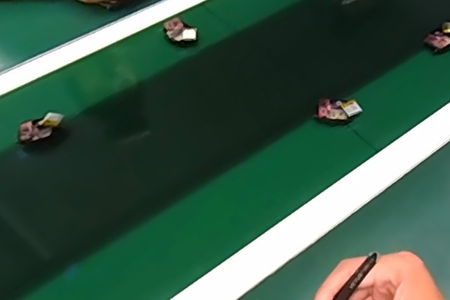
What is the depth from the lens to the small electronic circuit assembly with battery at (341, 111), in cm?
58.8
